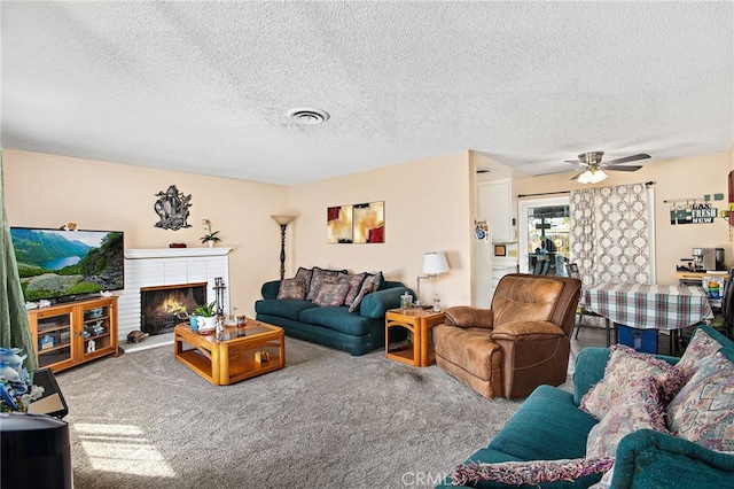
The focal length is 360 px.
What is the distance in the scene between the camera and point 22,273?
11.5ft

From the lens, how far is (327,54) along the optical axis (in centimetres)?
199

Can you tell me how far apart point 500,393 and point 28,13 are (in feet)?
11.9

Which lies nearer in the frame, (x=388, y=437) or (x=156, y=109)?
(x=388, y=437)

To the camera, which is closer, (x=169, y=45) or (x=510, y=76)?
(x=169, y=45)

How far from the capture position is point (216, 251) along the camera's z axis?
5.43m

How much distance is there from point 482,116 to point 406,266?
2.27m

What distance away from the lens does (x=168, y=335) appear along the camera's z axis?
4.91 metres

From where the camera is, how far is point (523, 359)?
9.20 feet

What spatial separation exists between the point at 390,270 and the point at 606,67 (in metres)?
3.29

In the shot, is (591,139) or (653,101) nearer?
(653,101)

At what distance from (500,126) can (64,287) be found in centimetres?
467

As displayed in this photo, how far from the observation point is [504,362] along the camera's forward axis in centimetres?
282

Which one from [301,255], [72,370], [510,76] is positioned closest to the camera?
[510,76]

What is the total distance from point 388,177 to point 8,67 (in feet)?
12.1

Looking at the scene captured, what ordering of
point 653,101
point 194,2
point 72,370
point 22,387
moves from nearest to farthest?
1. point 22,387
2. point 194,2
3. point 653,101
4. point 72,370

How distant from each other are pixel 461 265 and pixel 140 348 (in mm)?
3951

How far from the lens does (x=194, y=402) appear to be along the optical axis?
2.82 meters

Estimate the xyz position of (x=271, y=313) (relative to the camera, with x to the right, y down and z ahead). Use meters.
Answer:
(-1.35, 0.98, 5.04)

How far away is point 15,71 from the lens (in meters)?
2.13

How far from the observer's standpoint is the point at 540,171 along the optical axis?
17.2ft

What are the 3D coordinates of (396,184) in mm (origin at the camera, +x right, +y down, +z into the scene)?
(392, -807, 4809)

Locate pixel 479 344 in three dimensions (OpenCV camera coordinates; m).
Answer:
(0.92, 0.81, 2.91)
